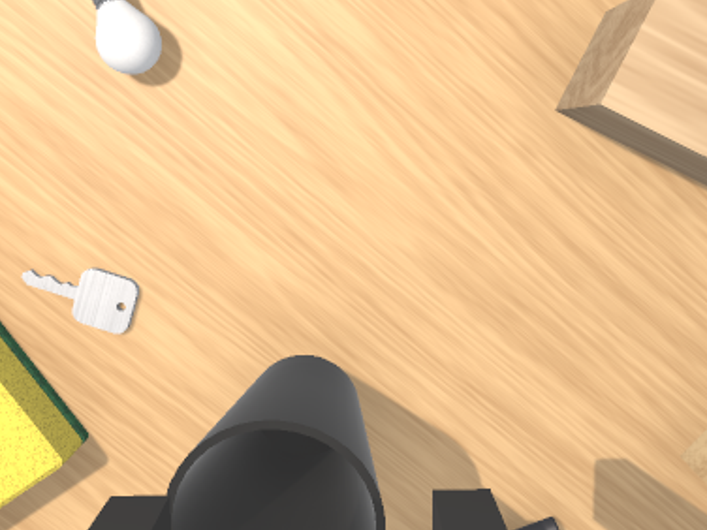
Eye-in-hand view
- the bulb at (121, 29) depth: 0.26 m
- distance from camera to the key at (94, 297): 0.30 m
- distance the bulb at (121, 29) to the cup at (281, 485): 0.19 m
- range point (81, 352) to the key at (94, 297): 0.03 m
- sensor-to-cup at (281, 485) distance: 0.28 m
- depth reading for point (81, 352): 0.31 m
- point (360, 83) depth value: 0.28 m
- point (202, 44) distance from lens: 0.28 m
